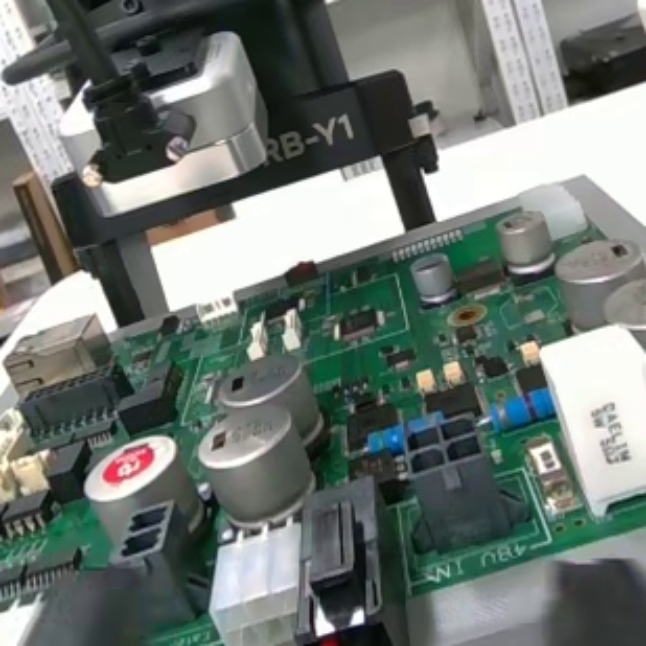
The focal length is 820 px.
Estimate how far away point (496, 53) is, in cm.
252.2
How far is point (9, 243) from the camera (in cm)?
262.0
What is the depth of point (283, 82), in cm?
26.7
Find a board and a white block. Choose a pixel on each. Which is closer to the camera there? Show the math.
Board: at (500, 389), depth ≈ 17.7 cm
White block: at (605, 410), depth ≈ 12.8 cm
Depths: 12.8 < 17.7
Closer: white block
